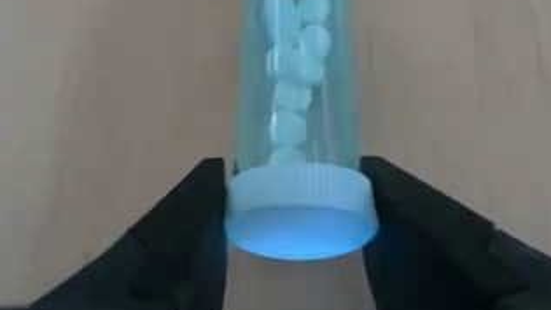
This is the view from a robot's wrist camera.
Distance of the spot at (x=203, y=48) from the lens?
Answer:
13.5 cm.
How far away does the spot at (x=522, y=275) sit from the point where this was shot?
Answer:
6.5 cm.
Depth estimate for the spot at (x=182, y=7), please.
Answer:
13.9 cm.
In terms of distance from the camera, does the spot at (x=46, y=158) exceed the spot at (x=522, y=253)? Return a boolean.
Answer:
True
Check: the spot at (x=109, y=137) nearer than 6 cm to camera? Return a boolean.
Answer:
False
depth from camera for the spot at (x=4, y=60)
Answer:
13.5 cm.
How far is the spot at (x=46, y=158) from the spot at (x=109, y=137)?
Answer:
1.5 cm.
